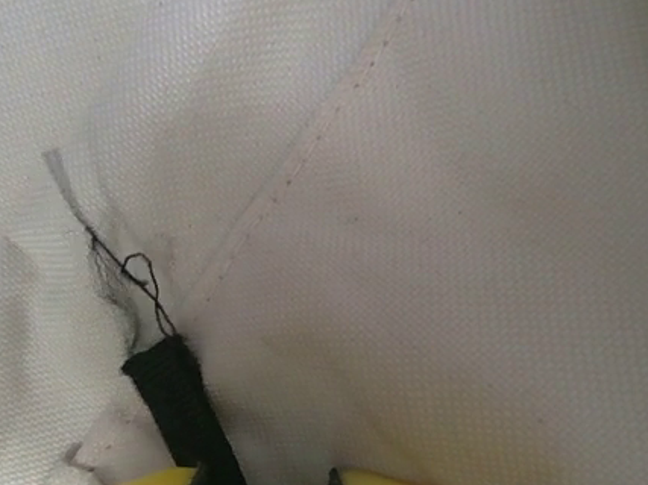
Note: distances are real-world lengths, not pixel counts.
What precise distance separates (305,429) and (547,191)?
47 millimetres

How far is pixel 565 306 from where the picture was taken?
79 mm

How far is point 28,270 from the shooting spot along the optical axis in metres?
0.092

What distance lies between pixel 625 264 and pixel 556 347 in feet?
0.044

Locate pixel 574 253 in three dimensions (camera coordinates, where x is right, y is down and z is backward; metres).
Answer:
(0.032, 0.002, -0.080)

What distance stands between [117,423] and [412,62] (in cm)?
7.1

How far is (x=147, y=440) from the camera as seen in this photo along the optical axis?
0.093 metres

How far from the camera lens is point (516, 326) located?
0.079 m

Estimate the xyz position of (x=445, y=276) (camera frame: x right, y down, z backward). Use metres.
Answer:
(0.016, 0.005, -0.082)

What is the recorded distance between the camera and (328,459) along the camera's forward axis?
8.7 cm

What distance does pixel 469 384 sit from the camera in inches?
3.12

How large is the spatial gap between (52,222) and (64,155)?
0.011m

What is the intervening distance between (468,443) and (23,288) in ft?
0.234

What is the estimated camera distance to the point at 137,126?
0.090 meters

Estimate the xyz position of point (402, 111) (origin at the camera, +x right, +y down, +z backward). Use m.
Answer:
(0.011, -0.018, -0.085)

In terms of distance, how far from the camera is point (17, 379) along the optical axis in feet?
0.299

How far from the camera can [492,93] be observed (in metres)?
0.082

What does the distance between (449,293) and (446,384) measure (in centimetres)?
1.2
